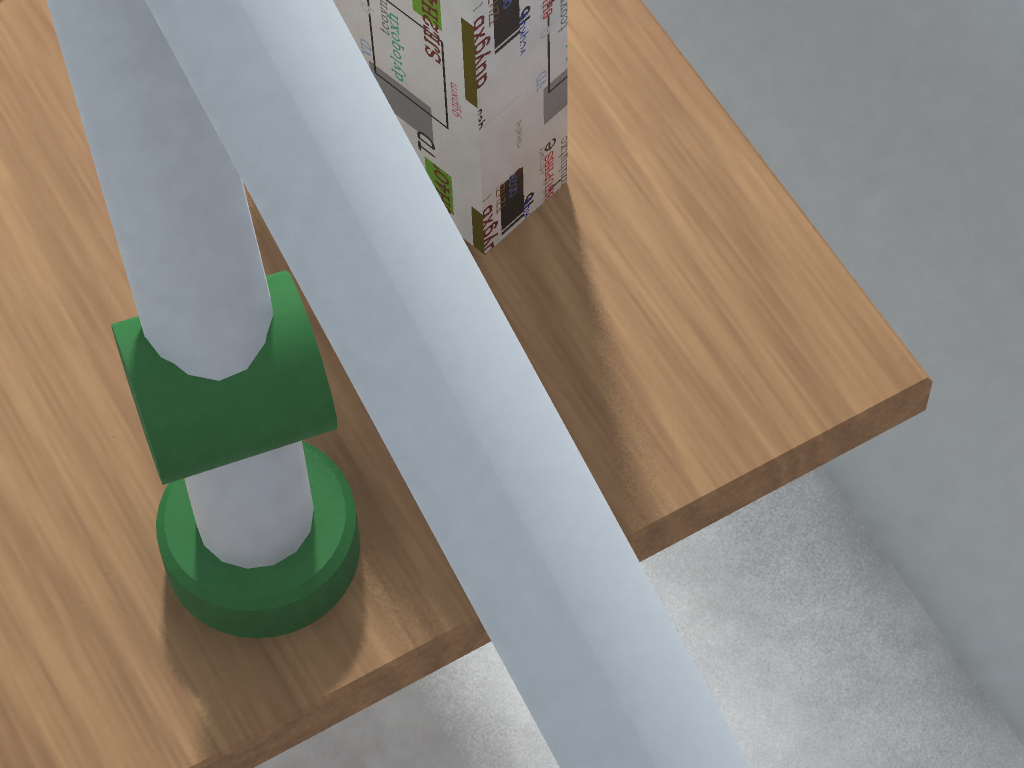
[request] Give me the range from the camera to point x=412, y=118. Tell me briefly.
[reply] Looking through the camera, point x=412, y=118 is about 116.5 cm away.
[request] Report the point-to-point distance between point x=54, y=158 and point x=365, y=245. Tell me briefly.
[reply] The 3D distance between point x=54, y=158 and point x=365, y=245 comes to 52.8 cm.
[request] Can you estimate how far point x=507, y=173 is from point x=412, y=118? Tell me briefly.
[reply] The actual distance between point x=412, y=118 and point x=507, y=173 is close to 4.9 cm.
